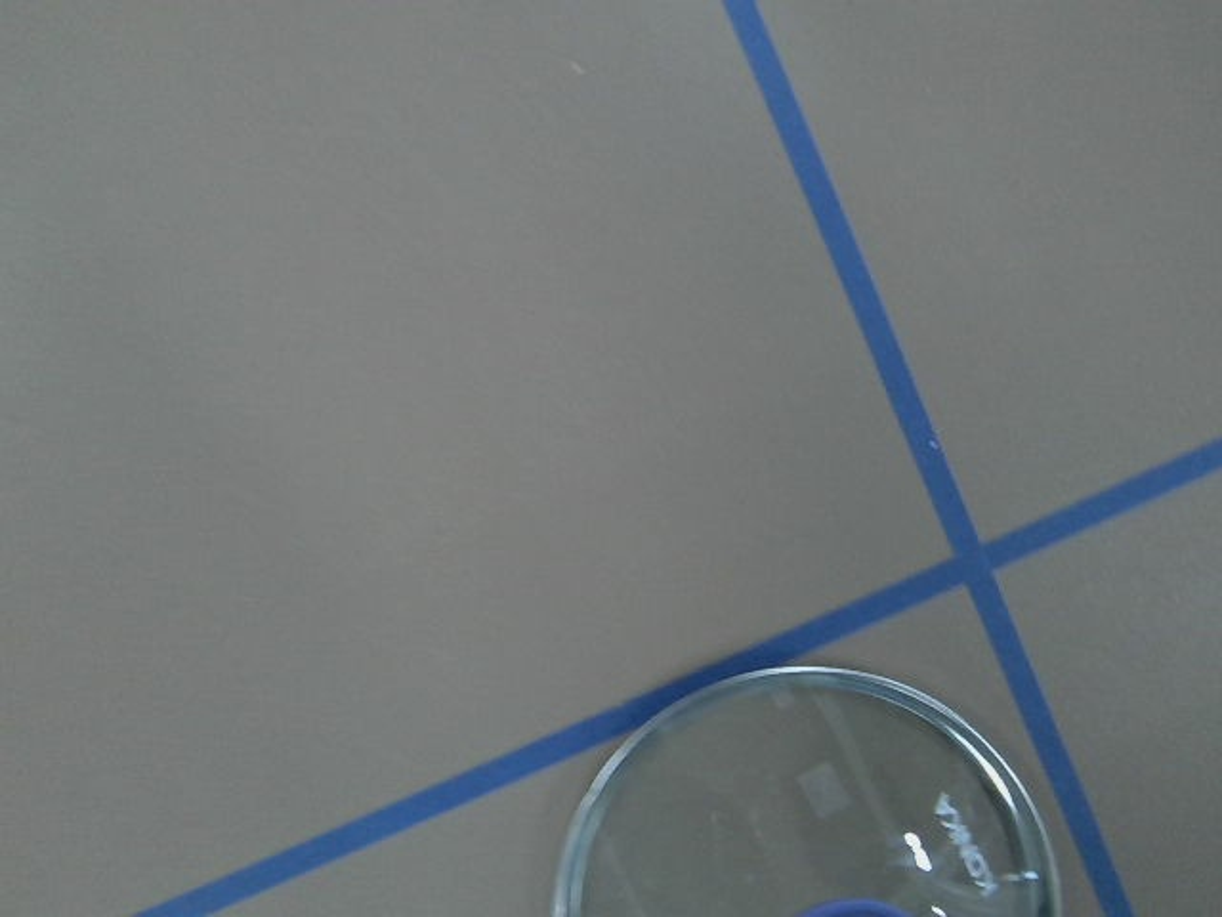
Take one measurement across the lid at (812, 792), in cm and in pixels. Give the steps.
Physical size ≈ 15.0 cm
Opposite edges: (589, 792), (1024, 792)
Size in pixels = 1024 - 589 = 435 px
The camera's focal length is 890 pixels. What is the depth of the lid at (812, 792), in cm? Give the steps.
Distance = focal length · physical size / size in pixels = 890 · 15.0 / 435 = 30.7 cm
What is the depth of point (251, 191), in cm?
28.8
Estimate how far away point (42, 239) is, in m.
0.29
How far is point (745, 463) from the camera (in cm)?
29.9
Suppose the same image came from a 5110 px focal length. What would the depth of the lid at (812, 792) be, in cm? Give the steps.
Distance = focal length · physical size / size in pixels = 5110 · 15.0 / 435 = 176.2 cm
